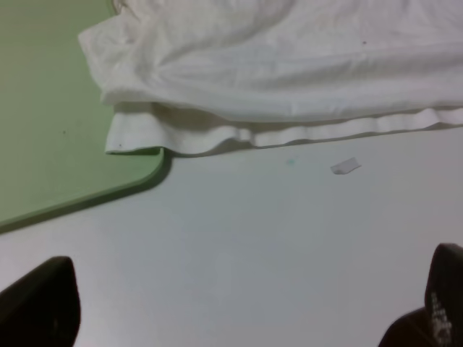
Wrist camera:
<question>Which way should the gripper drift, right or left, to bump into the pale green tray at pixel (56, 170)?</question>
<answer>left</answer>
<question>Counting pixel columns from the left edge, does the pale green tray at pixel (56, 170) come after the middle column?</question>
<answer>no</answer>
